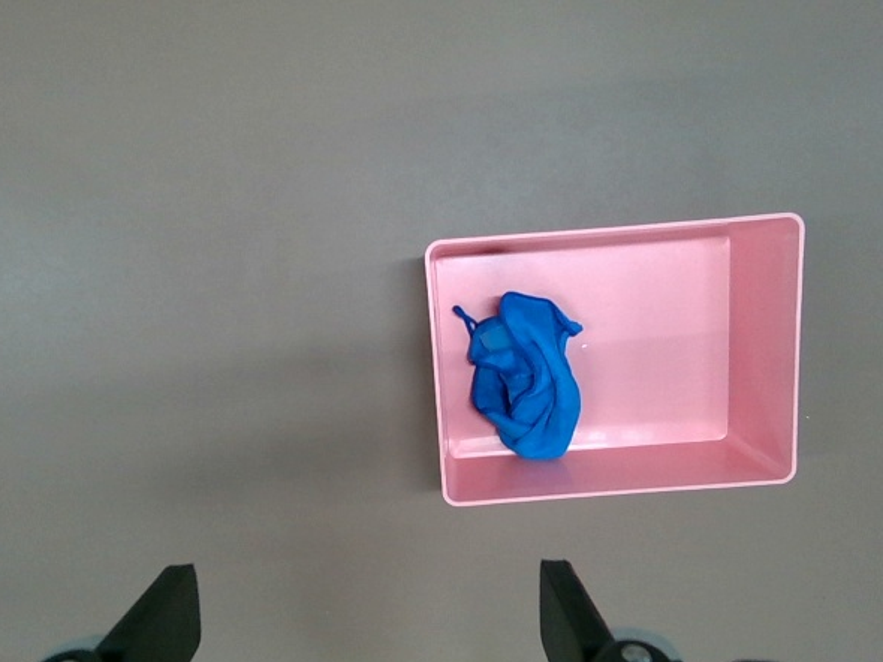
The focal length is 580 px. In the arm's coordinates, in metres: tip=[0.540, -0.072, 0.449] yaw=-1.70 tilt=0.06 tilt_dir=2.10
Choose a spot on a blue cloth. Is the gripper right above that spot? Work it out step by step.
Blue cloth: at (526, 390)
Going straight down, the gripper lands at: (413, 353)
Error right in the picture ≈ 0.113 m
Error up in the picture ≈ -0.034 m
Picture right, in the arm's axes = (cos(yaw), sin(yaw)) = (cos(-1.70), sin(-1.70)) = (-0.129, -0.992)
Picture up, in the arm's axes = (-sin(yaw), cos(yaw)) = (0.992, -0.129)
Move = error right · picture right + error up · picture up = 0.113 · (-0.129, -0.992) + (-0.034) · (0.992, -0.129) = (-0.048, -0.108) m
New position = tip + move = (0.540, -0.072) + (-0.048, -0.108) = (0.492, -0.180) m
Length of the move = √((-0.048)² + (-0.108)²) = 0.118 m
Lined up (within 0.02 m)? 0.118 ≥ 0.02, so no
